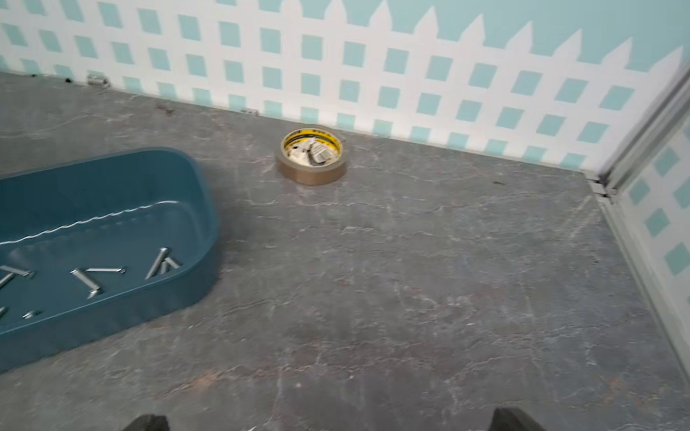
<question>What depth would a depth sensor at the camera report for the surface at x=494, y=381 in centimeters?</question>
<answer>30.1</answer>
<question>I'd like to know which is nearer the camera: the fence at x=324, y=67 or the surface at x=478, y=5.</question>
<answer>surface at x=478, y=5</answer>
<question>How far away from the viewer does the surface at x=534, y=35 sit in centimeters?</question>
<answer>46.3</answer>
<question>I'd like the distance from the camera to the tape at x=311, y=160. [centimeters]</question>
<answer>45.6</answer>
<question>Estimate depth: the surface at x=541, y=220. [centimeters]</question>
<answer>44.9</answer>
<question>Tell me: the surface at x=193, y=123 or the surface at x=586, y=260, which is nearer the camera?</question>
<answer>surface at x=586, y=260</answer>
